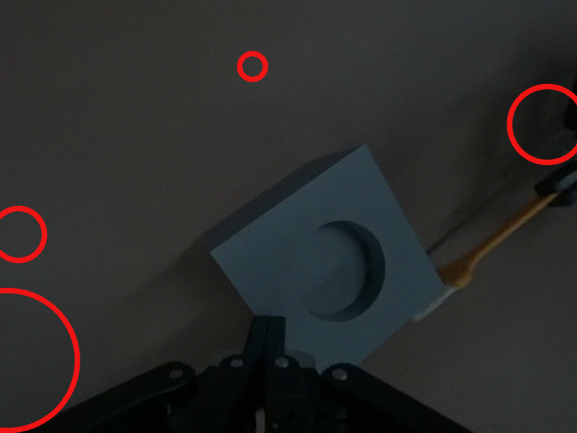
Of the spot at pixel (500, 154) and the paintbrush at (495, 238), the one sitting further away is the spot at pixel (500, 154).
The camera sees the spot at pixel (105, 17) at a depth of 20.7 cm.
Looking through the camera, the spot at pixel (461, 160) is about 28.3 cm away.
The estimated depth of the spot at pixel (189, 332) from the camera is 23.1 cm.
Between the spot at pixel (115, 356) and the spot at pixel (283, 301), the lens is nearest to the spot at pixel (283, 301).
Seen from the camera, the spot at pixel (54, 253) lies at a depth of 20.7 cm.
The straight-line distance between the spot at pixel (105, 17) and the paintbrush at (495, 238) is 28.4 cm.
